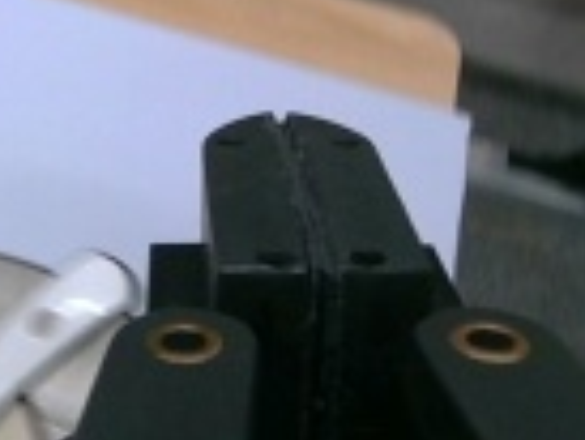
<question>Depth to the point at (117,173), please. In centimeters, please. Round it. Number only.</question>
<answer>33</answer>
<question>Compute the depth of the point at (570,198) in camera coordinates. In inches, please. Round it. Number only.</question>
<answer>52</answer>
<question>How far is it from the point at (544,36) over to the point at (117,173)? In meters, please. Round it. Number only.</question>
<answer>1.37</answer>
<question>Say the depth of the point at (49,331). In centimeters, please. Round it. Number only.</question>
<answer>19</answer>
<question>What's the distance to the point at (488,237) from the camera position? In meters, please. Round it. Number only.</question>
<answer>1.25</answer>
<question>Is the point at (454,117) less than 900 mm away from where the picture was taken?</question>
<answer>yep</answer>
